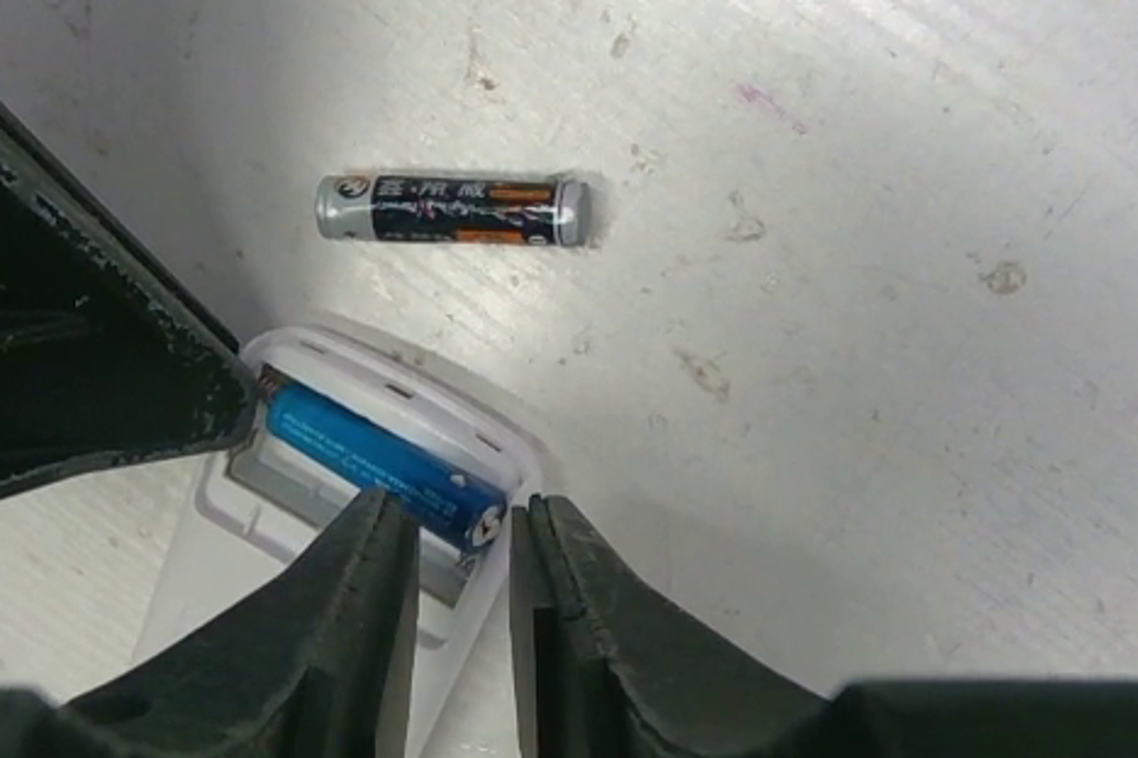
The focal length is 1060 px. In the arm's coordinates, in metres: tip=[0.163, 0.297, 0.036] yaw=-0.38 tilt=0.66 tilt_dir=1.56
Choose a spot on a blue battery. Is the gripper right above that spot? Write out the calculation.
Blue battery: at (449, 500)
Going straight down, the gripper lands at: (500, 458)
Gap right in the picture: about -0.007 m
Gap up in the picture: about -0.006 m
Picture right, in the arm's axes = (cos(yaw), sin(yaw)) = (cos(-0.38), sin(-0.38)) = (0.929, -0.371)
Picture up, in the arm's axes = (-sin(yaw), cos(yaw)) = (0.371, 0.929)
Move = gap right * picture right + gap up * picture up = -0.007 * (0.929, -0.371) + (-0.006) * (0.371, 0.929) = (-0.009, -0.003) m
Goal = tip + move = (0.163, 0.297) + (-0.009, -0.003) = (0.154, 0.294) m
Distance to move = sqrt((-0.009)^2 + (-0.003)^2) = 0.009 m
Lined up (within 0.02 m)? 0.009 < 0.02, so yes
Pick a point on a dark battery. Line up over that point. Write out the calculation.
Dark battery: at (378, 208)
Going straight down, the gripper lands at: (500, 458)
Gap right in the picture: about -0.019 m
Gap up in the picture: about 0.039 m
Picture right, in the arm's axes = (cos(yaw), sin(yaw)) = (cos(-0.38), sin(-0.38)) = (0.929, -0.371)
Picture up, in the arm's axes = (-sin(yaw), cos(yaw)) = (0.371, 0.929)
Move = gap right * picture right + gap up * picture up = -0.019 * (0.929, -0.371) + 0.039 * (0.371, 0.929) = (-0.003, 0.043) m
Goal = tip + move = (0.163, 0.297) + (-0.003, 0.043) = (0.160, 0.340) m
Distance to move = sqrt((-0.003)^2 + 0.043^2) = 0.043 m
Lined up already (within 0.02 m)? 0.043 >= 0.02, so no
